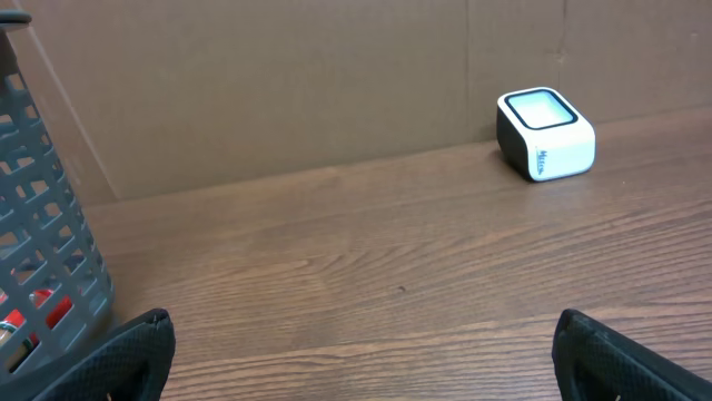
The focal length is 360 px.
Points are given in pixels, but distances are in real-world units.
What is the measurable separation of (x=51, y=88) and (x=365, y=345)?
0.67 meters

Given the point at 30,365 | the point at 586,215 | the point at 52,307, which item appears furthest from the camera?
the point at 586,215

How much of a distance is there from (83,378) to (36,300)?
29.3cm

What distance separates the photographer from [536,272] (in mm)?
336

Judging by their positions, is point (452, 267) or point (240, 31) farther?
point (240, 31)

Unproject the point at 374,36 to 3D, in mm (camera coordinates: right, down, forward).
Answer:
(26, -252, 549)

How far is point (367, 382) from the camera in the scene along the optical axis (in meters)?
0.27

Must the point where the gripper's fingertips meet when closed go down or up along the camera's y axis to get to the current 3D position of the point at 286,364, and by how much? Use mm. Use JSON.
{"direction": "down", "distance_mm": 100}

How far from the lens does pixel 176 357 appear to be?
0.09 m

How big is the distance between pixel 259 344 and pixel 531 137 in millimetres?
394

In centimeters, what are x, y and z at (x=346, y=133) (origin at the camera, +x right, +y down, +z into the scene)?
(-1.9, -11.8, 62.3)

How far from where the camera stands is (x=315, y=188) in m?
0.57

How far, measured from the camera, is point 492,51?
21.99 inches

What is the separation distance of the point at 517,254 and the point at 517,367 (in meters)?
0.13

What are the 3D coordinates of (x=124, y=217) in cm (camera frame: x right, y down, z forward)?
(-39.0, 2.7, 59.9)

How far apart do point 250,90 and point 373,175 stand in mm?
244

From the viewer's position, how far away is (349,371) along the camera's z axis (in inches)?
11.04

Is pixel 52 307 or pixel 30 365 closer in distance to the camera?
pixel 30 365

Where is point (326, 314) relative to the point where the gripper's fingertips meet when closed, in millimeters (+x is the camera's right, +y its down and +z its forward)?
(-28, 71, 240)

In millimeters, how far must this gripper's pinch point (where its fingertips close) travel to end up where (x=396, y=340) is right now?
221

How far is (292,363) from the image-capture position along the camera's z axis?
29.6 centimetres

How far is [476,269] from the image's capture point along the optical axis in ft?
1.16

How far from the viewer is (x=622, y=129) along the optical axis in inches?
22.39

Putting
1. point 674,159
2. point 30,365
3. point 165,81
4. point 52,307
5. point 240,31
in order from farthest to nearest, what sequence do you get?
point 165,81 > point 240,31 > point 674,159 > point 52,307 > point 30,365

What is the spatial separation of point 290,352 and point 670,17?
0.70 meters

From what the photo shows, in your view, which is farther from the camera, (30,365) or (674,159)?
(674,159)

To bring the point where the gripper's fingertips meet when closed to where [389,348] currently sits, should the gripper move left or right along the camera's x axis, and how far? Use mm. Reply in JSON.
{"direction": "right", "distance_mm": 27}
